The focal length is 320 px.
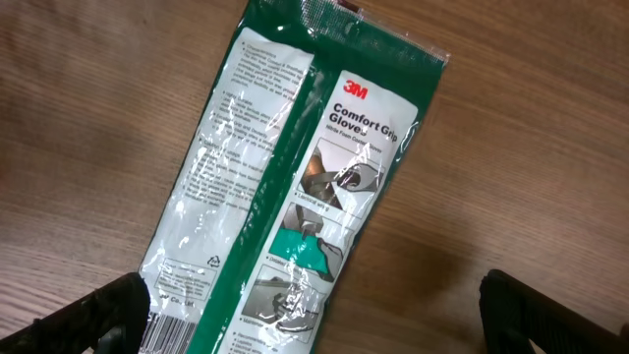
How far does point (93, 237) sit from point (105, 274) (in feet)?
0.089

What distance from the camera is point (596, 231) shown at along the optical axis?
25.4 centimetres

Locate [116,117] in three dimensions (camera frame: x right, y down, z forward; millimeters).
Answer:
(-133, -40, 211)

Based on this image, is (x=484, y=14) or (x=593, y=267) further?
(x=593, y=267)

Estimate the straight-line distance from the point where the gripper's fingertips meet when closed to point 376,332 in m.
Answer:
0.175

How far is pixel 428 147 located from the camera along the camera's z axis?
23.5 centimetres

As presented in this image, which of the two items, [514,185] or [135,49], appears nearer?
[135,49]

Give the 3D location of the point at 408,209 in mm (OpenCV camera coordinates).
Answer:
(68, 24, 237)

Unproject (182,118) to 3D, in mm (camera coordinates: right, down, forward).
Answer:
(-91, -40, 216)

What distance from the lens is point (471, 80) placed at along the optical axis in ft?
0.768

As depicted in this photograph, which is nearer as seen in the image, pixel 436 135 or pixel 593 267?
pixel 436 135

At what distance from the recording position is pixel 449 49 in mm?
231

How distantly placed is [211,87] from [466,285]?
9.39 inches

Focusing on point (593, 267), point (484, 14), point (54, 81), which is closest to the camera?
point (54, 81)

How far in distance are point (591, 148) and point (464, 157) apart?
0.106 metres

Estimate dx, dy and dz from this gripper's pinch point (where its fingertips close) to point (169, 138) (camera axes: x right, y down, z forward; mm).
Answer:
(-99, -60, 121)

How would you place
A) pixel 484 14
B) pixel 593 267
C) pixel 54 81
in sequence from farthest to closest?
pixel 593 267
pixel 484 14
pixel 54 81

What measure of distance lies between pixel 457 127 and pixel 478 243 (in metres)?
0.090

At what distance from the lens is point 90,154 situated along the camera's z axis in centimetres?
21.2

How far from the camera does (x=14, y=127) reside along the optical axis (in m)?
0.206

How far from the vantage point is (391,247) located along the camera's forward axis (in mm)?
237

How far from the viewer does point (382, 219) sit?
23.5 cm

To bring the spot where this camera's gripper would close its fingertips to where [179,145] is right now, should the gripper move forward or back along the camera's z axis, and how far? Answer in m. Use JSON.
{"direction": "forward", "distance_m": 0.121}

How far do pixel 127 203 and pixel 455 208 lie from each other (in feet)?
0.772

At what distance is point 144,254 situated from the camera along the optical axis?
220 millimetres

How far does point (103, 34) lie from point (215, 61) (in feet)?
0.240

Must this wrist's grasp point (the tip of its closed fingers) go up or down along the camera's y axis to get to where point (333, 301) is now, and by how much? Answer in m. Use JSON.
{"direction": "down", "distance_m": 0.058}
